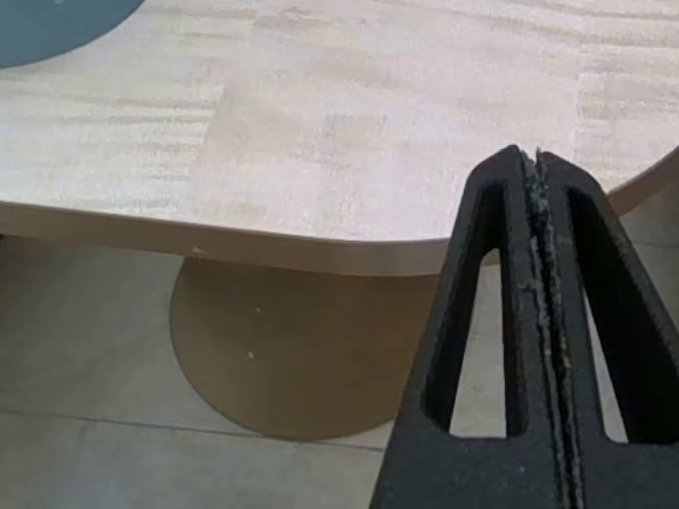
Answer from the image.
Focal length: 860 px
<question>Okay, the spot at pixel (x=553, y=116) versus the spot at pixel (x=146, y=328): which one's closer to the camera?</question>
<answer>The spot at pixel (x=553, y=116).</answer>
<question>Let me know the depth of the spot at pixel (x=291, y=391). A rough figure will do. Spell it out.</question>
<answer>One hundred four centimetres.</answer>
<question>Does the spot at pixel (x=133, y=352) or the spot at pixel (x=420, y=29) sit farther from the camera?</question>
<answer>The spot at pixel (x=133, y=352).</answer>
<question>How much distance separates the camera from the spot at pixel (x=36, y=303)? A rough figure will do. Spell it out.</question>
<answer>One hundred sixteen centimetres.</answer>
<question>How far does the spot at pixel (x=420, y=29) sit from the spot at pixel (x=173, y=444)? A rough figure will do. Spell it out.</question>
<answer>Seventy-nine centimetres.</answer>
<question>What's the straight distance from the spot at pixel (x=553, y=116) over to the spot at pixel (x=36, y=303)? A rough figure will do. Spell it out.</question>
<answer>Ninety-eight centimetres.</answer>
